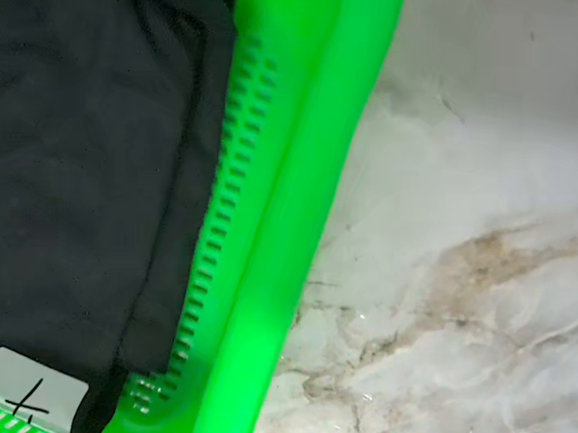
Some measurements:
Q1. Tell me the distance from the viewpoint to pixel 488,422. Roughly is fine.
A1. Approx. 23 centimetres.

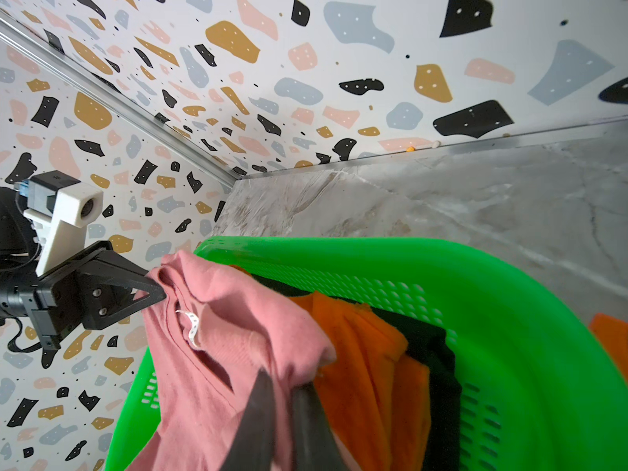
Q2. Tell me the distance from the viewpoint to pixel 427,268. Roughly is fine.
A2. Approx. 12 centimetres.

